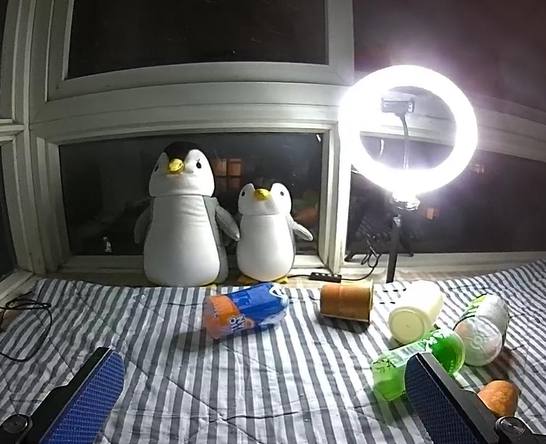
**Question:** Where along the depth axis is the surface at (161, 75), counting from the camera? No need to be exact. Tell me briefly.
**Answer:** Relative to the camera, the surface at (161, 75) sits at a depth of 26 inches.

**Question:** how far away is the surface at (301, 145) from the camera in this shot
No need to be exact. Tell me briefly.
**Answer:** The surface at (301, 145) has a depth from the camera of 30 inches.

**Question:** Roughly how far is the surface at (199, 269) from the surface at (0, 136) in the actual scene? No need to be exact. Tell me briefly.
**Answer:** The real-world distance between the surface at (199, 269) and the surface at (0, 136) is approximately 22 inches.

